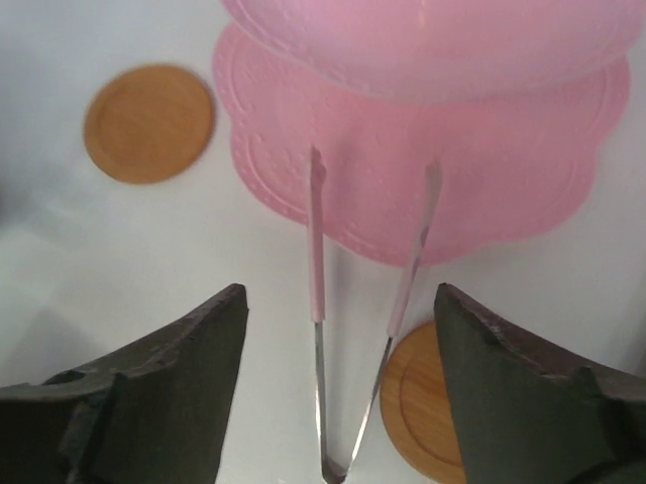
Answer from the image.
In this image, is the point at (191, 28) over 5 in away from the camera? yep
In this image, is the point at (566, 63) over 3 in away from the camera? yep
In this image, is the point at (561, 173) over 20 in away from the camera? nope
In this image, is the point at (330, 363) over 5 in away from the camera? yep
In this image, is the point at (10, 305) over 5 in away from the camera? yep
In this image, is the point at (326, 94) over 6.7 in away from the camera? yep
